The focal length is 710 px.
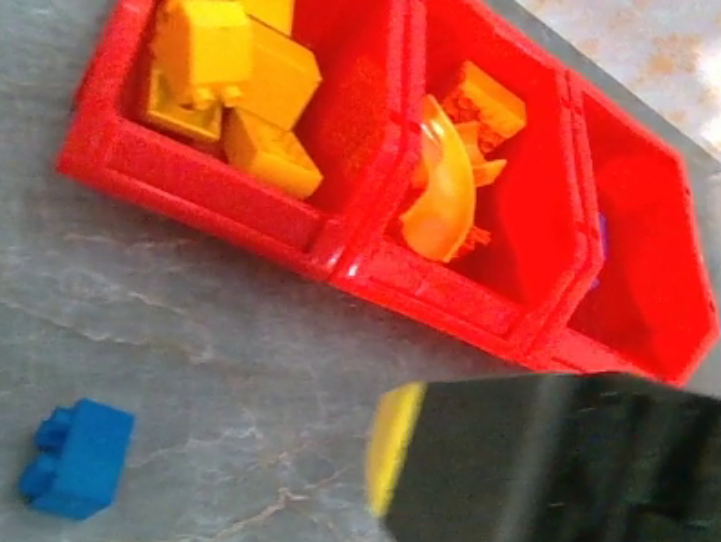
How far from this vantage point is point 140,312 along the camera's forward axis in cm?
29.0

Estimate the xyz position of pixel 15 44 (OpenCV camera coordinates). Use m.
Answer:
(-0.146, -0.095, 0.310)

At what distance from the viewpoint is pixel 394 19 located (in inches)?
13.63

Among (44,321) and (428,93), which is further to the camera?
(428,93)

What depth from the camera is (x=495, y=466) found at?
14.5 cm

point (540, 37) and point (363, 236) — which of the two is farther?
point (540, 37)

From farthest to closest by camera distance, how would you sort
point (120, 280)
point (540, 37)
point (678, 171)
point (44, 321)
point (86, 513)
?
1. point (540, 37)
2. point (678, 171)
3. point (120, 280)
4. point (44, 321)
5. point (86, 513)

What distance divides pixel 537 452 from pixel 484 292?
0.710 ft

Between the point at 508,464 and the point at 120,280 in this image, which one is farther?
the point at 120,280

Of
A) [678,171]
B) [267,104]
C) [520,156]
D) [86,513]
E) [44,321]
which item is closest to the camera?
[86,513]

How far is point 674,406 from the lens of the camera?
133 millimetres

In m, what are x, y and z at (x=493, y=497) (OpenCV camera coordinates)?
(0.028, 0.047, 0.143)

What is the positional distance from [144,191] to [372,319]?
13.6 cm

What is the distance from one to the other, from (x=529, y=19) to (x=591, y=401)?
0.552 meters

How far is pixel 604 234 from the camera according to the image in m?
0.506

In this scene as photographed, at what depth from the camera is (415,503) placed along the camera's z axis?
15.7 centimetres

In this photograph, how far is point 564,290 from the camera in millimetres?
364

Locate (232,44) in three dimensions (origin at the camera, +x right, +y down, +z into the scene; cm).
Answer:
(-5.4, -9.5, 30.9)

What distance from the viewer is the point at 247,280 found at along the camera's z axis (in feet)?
1.078

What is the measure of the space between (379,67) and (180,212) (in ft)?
0.378

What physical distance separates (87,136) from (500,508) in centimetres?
20.0

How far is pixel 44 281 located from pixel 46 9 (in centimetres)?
13.4

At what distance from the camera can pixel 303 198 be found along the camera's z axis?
1.064 ft
